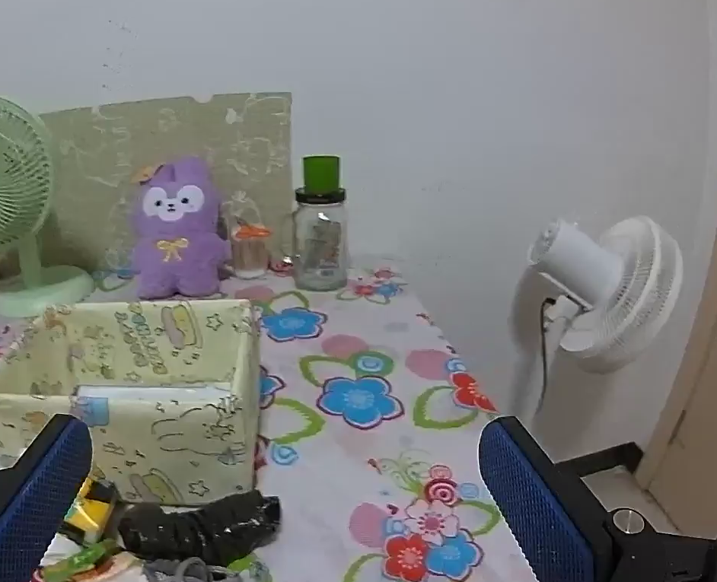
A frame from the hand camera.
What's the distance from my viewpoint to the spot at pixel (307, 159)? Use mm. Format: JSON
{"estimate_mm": 621}

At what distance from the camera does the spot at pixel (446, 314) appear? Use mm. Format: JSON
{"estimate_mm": 895}

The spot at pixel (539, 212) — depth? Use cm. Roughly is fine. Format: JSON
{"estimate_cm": 86}

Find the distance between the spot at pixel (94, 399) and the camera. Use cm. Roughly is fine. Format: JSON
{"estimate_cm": 25}

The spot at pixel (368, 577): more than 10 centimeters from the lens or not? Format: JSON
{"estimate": true}

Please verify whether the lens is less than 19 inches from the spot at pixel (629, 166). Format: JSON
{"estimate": false}

